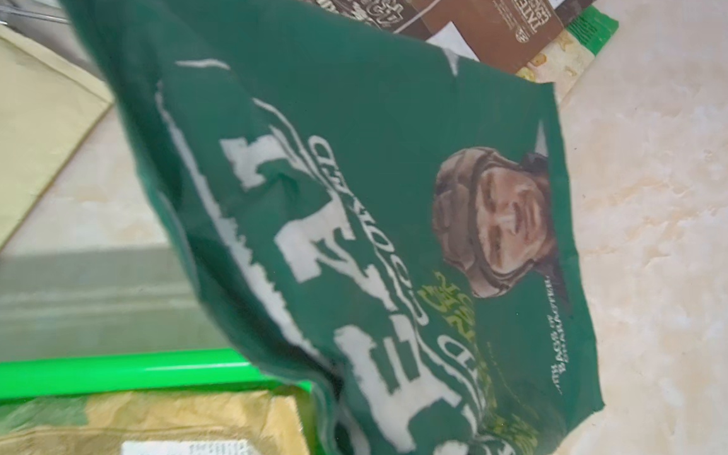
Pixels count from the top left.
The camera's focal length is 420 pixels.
Q1. Report the depth value at the spot at pixel column 82, row 167. Give it in mm.
A1. 399

Q2. I want to know how far the spot at pixel column 164, row 67 is from the camera. Give it in mm.
A2. 87

Q3. Please estimate how far the spot at pixel column 285, row 409 lies from the spot at pixel column 89, row 207. Give it in mm.
A3. 249

Q4. Length of the straight line joining the spot at pixel column 82, row 167 and the spot at pixel column 113, row 75? Give it in mm.
A4. 364

Q5. Tell me the distance between the camera and the spot at pixel column 285, row 409. Give it in mm.
A5. 262

Q6. What is the depth value of the spot at pixel column 113, row 75? Give it in mm.
A6. 86

Q7. Please tell me the depth of the spot at pixel column 575, row 145 as seen from the camera. Give it in mm.
A7. 356

